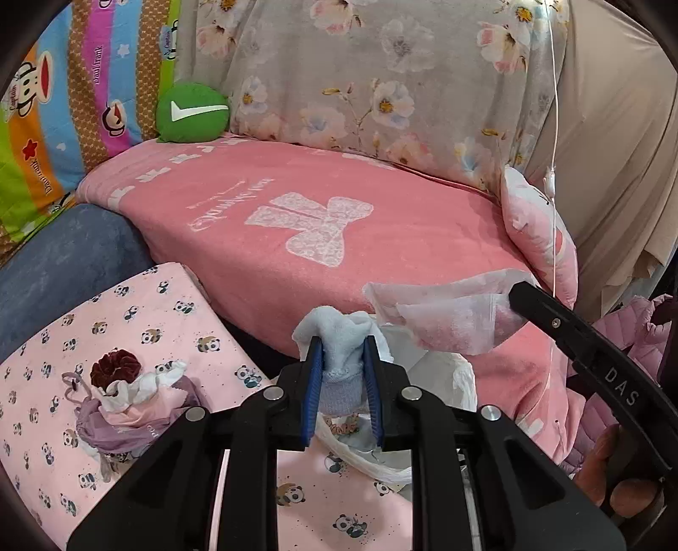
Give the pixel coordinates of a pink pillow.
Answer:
[538,229]

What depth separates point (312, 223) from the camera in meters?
0.513

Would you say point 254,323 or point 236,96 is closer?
point 254,323

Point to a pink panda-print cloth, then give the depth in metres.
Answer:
(161, 322), 0.325 metres

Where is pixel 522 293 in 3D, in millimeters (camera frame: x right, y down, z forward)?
(100, 9, 123)

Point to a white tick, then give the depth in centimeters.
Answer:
[193,112], 79.4 centimeters

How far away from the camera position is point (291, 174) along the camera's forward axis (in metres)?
0.686

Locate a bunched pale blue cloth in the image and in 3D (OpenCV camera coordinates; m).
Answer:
(339, 339), at (-0.002, 0.028, 0.117)

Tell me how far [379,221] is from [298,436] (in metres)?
0.538

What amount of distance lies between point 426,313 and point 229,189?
592mm

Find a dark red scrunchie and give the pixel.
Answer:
[115, 368]

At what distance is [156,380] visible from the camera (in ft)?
0.664

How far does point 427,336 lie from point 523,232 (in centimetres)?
55.1

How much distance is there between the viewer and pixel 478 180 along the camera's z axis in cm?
81.4

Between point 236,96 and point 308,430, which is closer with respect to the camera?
point 308,430

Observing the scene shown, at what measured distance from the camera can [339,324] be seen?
12.1 cm

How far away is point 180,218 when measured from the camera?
0.457 m

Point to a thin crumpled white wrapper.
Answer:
(449, 318)

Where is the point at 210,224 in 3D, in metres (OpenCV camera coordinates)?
(-0.262, -0.104, 0.454)

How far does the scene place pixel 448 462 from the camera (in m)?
0.050

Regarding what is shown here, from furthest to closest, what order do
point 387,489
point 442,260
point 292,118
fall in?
point 292,118 → point 442,260 → point 387,489

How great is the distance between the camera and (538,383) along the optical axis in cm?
36.1

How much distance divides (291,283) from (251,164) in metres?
0.505
